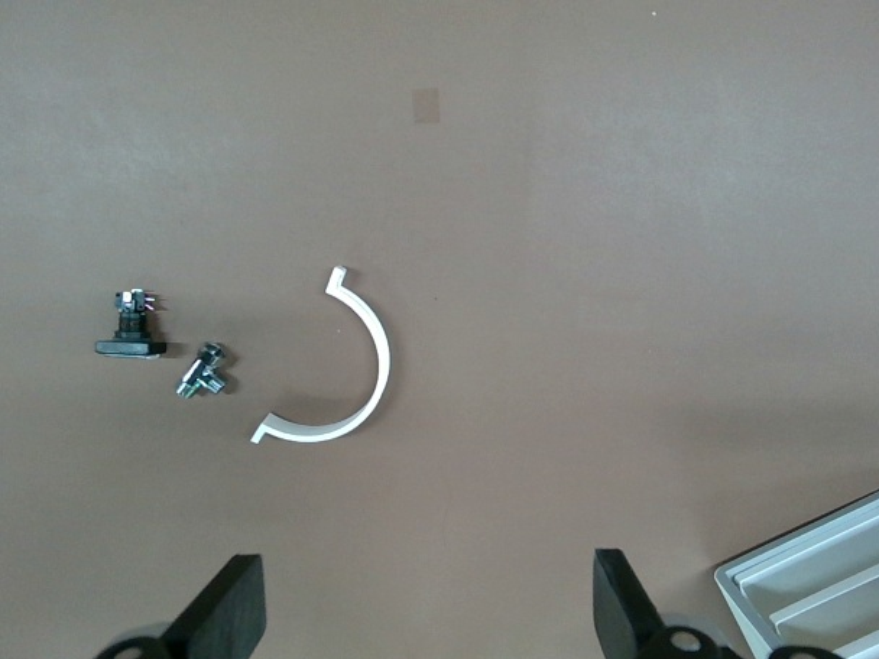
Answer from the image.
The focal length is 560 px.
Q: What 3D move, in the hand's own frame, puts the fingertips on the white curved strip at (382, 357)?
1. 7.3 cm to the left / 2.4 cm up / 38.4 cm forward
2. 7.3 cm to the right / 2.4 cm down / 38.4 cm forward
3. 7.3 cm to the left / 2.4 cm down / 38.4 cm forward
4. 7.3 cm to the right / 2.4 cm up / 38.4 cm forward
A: 1
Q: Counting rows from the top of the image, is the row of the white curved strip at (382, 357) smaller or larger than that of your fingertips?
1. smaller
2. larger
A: 1
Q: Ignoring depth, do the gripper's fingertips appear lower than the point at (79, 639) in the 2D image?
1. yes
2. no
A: 2
